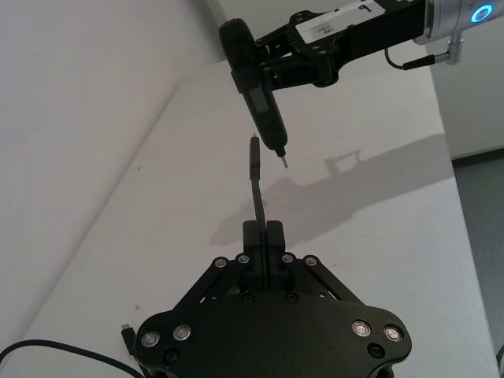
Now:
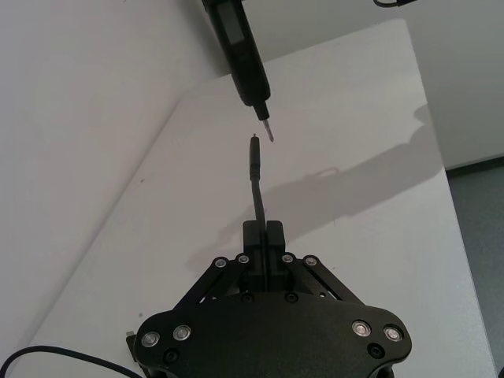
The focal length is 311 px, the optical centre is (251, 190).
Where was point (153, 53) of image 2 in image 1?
[151, 36]
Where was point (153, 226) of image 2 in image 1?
[150, 218]
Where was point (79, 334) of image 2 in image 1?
[75, 328]
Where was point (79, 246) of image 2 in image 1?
[74, 236]
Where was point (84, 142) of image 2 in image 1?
[79, 129]
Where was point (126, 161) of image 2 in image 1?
[122, 149]
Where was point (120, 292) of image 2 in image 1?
[116, 286]
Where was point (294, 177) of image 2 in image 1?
[295, 170]
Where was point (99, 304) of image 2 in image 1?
[95, 297]
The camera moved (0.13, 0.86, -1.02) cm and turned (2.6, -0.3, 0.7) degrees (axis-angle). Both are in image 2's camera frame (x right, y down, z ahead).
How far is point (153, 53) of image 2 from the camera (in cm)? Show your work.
Same point in image 1: (151, 36)
Lens distortion: small
Corrected for the turn = (151, 36) rotated by (-2.6, 0.3, -0.7) degrees = (153, 55)
Parallax in y = 55 − 53 = 2 px, too small to triangulate
Depth by eye ≈ 68.8 cm
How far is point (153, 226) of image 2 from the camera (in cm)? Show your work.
Same point in image 1: (150, 218)
Lens distortion: small
Corrected for the turn = (150, 218) rotated by (-2.6, 0.3, -0.7) degrees = (152, 233)
Parallax in y = 233 − 226 = 7 px, too small to triangulate
Depth by eye ≈ 41.9 cm
